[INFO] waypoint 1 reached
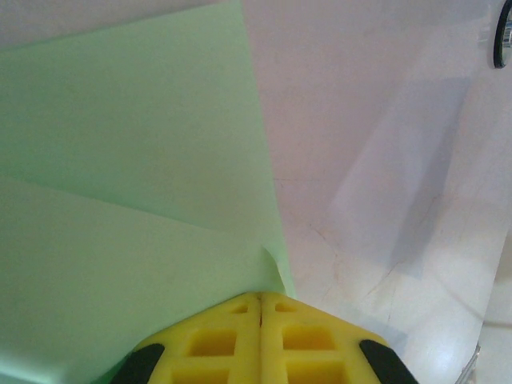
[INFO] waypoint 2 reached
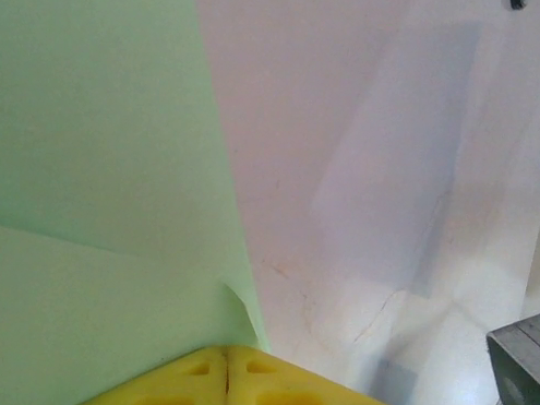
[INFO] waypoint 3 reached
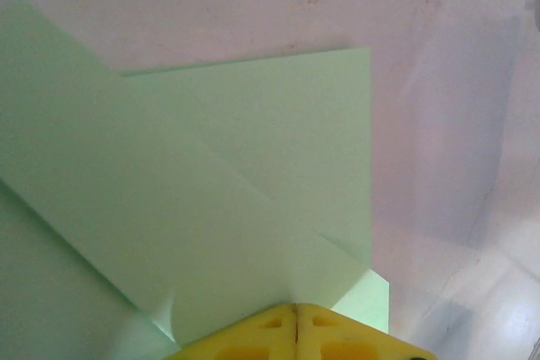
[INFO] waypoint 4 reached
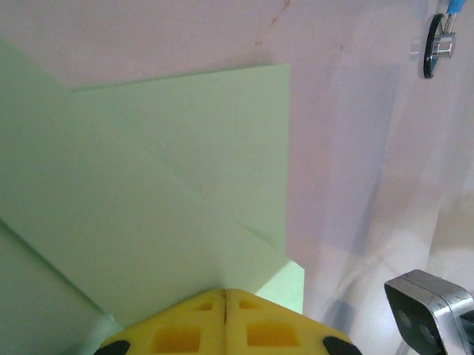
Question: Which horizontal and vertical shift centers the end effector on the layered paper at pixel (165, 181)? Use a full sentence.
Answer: The lateral and vertical move bringing the gripper in line with the layered paper at pixel (165, 181) is 1.4 cm to the left and 4.2 cm up.

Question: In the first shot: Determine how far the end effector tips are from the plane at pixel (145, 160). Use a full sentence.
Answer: Measured from the fingertips, the plane at pixel (145, 160) is 5.7 cm away.

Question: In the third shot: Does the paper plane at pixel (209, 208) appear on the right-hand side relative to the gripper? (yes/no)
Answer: no

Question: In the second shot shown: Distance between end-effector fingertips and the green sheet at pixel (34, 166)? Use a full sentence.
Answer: The gap between the jaw tips and the green sheet at pixel (34, 166) is about 6.0 cm.

